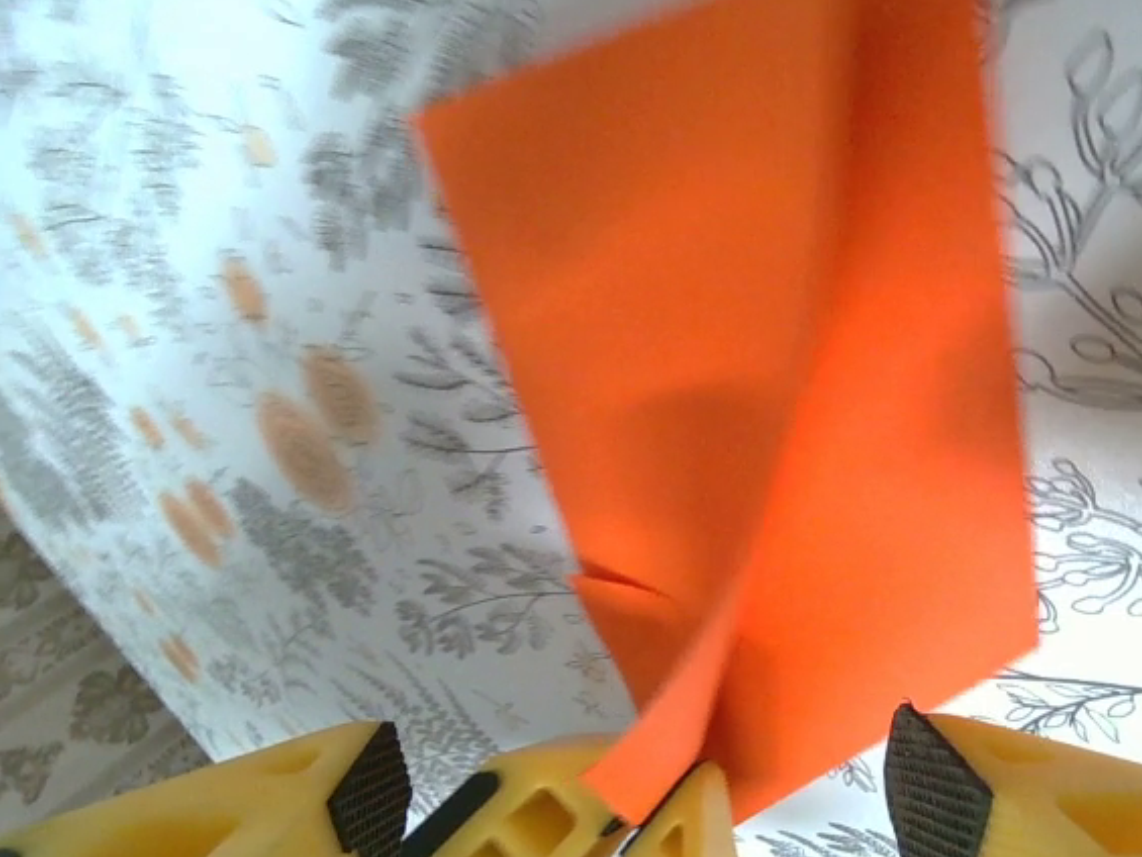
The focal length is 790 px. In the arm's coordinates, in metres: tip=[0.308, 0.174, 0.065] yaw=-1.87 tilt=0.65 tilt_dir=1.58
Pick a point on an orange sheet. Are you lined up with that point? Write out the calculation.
Orange sheet: pixel (722, 211)
Spot straight below the gripper: (836, 515)
Offset right in the picture: about -0.024 m
Offset up in the picture: about 0.045 m
Picture right, in the arm's axes = (cos(yaw), sin(yaw)) = (cos(-1.87), sin(-1.87)) = (-0.295, -0.956)
Picture up, in the arm's axes = (-sin(yaw), cos(yaw)) = (0.956, -0.295)
Move = offset right * picture right + offset up * picture up = -0.024 * (-0.295, -0.956) + 0.045 * (0.956, -0.295) = (0.050, 0.010) m
New position = tip + move = (0.308, 0.174) + (0.050, 0.010) = (0.358, 0.184) m
Distance to move = sqrt(0.050^2 + 0.010^2) = 0.051 m
Lined up (within 0.02 m)? 0.051 >= 0.02, so no
